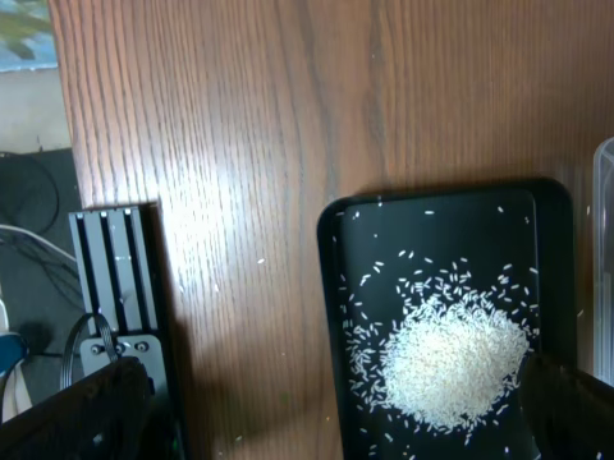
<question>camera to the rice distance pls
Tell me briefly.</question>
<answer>359mm.</answer>
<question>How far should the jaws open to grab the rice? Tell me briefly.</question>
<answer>111mm wide.</answer>
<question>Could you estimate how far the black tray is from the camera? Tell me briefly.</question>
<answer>Maybe 347mm.</answer>
